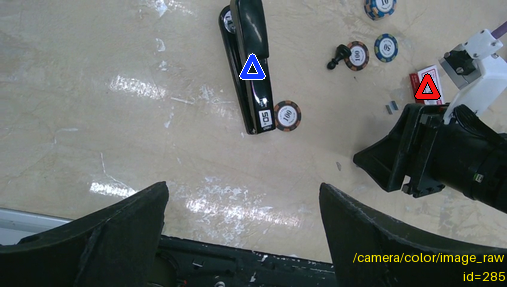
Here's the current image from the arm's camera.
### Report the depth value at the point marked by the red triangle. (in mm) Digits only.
377

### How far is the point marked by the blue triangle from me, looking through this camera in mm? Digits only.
262

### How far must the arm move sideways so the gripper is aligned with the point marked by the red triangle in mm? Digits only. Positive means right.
261

